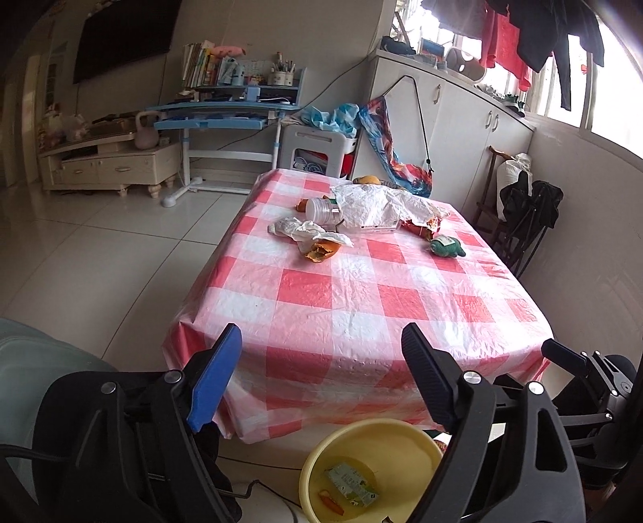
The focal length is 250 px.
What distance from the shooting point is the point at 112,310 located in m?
0.60

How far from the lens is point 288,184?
49.3 centimetres

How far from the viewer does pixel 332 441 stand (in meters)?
0.27

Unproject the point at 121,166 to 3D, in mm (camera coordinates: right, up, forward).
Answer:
(-1230, 589, 1078)

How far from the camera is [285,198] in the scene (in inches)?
17.24

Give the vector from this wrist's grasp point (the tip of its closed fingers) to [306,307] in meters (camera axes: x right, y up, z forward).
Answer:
(-0.013, -0.009, 0.104)

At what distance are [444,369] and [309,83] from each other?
1563 millimetres

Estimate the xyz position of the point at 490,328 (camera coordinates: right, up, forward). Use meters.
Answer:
(0.211, -0.083, 0.246)

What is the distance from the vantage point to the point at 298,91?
1127 mm

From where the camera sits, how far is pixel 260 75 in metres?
1.13

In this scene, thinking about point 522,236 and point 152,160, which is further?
point 152,160

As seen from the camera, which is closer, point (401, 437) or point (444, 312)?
point (444, 312)

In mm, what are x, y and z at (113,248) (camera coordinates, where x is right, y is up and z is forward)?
(-933, 58, 834)

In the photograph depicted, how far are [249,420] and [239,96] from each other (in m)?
1.56

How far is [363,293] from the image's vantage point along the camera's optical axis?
268 millimetres

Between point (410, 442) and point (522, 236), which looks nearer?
point (410, 442)

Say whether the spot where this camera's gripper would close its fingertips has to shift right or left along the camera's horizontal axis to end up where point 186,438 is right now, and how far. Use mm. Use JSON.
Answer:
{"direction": "left", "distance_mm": 35}

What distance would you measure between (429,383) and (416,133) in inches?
54.93

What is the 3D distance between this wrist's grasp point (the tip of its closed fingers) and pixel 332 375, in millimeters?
104

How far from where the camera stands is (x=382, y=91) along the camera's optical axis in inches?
40.73

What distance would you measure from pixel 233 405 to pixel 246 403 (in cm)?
1.6

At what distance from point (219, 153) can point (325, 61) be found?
842mm

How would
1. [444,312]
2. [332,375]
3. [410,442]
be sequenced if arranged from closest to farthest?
[332,375], [444,312], [410,442]

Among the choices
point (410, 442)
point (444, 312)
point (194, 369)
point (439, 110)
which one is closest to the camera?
point (194, 369)

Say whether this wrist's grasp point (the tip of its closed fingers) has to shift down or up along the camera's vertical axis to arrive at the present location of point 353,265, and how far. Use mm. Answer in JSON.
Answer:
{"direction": "up", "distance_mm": 30}

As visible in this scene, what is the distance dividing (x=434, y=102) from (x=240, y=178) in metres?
1.28

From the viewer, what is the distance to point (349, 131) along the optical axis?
3.699ft
